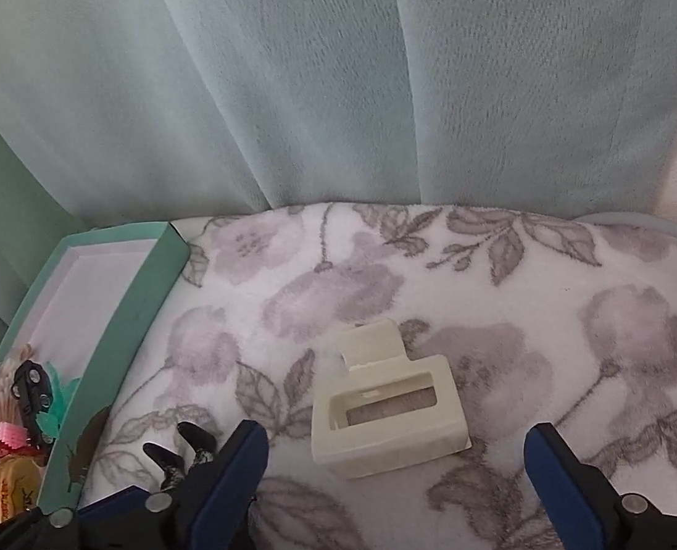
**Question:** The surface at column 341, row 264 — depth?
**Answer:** ~20.3 centimeters

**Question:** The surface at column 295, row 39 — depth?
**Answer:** ~14.5 centimeters

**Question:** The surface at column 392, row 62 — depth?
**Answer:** ~14.4 centimeters

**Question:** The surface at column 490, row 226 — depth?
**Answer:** ~18.5 centimeters

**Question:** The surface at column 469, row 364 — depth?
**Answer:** ~14.4 centimeters

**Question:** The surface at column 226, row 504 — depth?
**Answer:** ~7.8 centimeters

